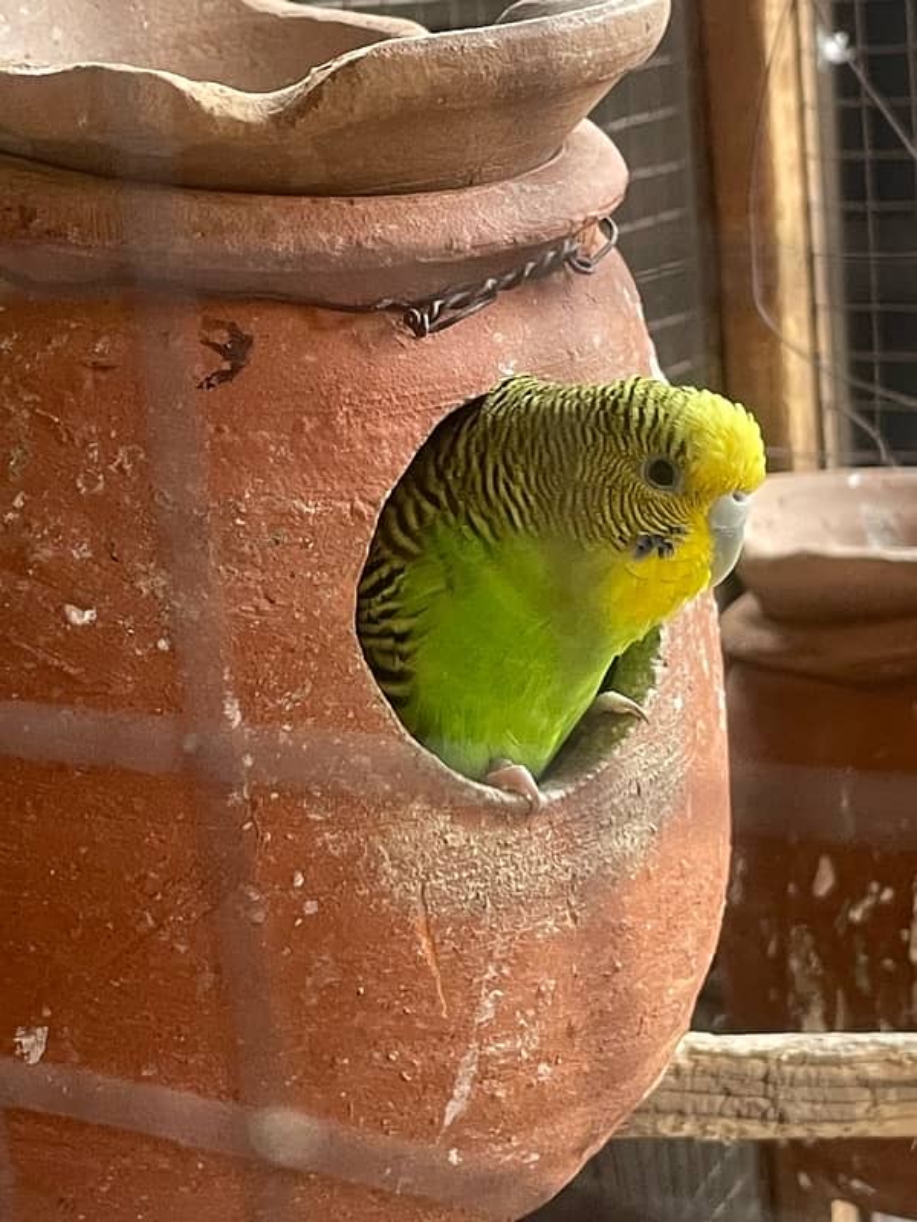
the bird perched in hole seen at (547, 559) distance from lens: 50.2 cm
